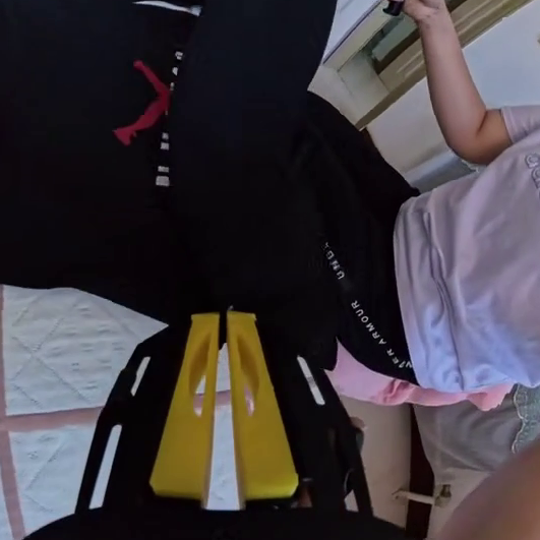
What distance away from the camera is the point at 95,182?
0.647 feet

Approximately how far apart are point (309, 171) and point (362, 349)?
12.16 inches

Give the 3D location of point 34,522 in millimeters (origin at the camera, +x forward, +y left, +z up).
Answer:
(93, 152, -166)

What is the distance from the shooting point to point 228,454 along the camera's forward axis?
187mm

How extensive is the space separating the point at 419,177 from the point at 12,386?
4.379 ft

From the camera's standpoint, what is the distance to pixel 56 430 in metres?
0.129

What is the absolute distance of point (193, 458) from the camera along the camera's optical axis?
5.8cm

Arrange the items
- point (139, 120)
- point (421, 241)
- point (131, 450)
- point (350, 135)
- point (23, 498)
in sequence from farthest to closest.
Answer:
point (350, 135)
point (421, 241)
point (139, 120)
point (23, 498)
point (131, 450)

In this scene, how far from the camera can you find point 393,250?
1.515ft

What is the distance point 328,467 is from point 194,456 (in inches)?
1.36

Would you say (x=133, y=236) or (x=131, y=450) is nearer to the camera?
(x=131, y=450)

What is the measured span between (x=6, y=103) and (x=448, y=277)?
0.554 metres

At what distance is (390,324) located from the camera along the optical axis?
0.432m

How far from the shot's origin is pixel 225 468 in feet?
0.594

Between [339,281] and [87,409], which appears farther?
[339,281]

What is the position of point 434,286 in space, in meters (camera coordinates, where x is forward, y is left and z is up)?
(0.393, -0.245, -0.015)

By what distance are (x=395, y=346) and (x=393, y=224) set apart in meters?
0.208

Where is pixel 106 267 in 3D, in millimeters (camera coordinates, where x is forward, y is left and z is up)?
(182, 116, 5)

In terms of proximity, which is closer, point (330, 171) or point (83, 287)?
point (83, 287)

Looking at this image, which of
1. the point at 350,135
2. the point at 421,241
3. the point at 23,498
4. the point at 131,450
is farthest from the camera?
the point at 350,135

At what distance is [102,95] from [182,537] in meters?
0.334

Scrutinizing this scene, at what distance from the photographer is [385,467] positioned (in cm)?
103.3

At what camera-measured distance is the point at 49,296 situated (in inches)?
6.21
